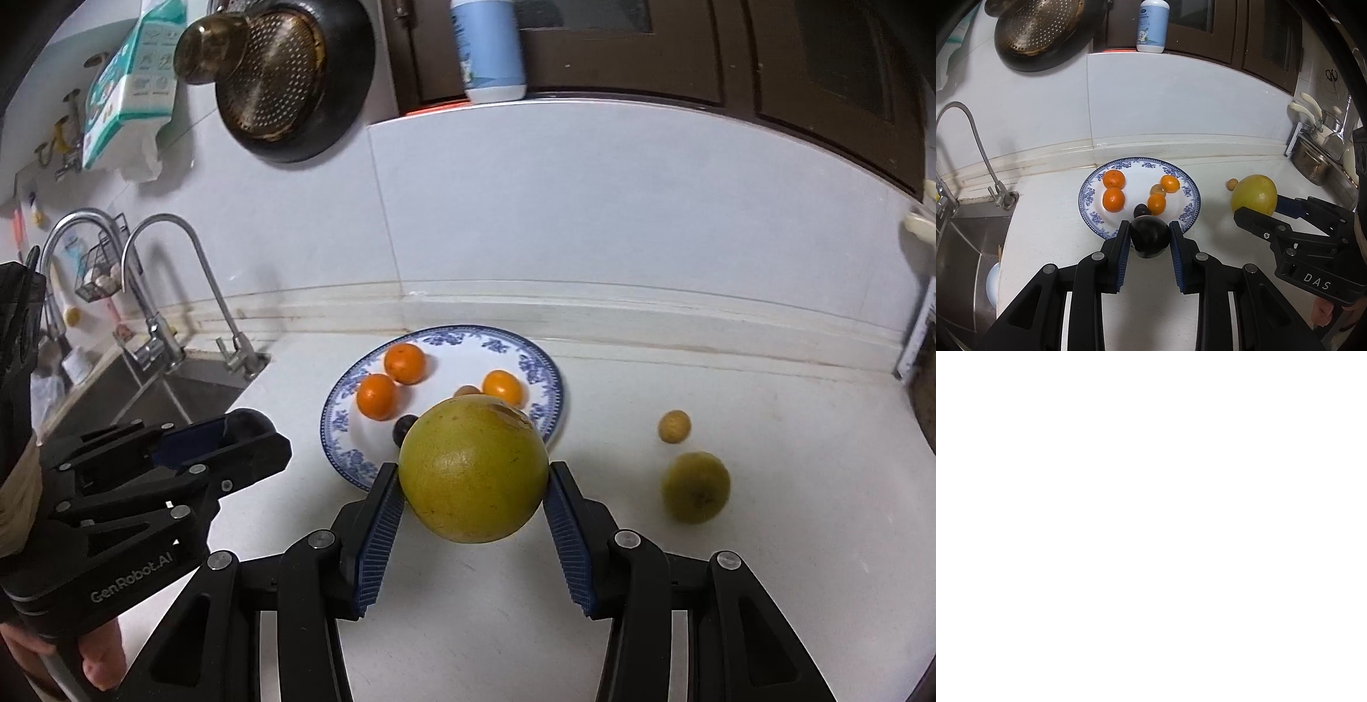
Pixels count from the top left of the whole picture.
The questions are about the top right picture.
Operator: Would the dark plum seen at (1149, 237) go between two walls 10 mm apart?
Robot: No
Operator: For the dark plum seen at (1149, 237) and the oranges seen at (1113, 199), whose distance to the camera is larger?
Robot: The oranges
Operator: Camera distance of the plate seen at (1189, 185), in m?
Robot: 0.313 m
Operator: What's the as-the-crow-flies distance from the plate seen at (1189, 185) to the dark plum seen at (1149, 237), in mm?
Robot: 228 mm
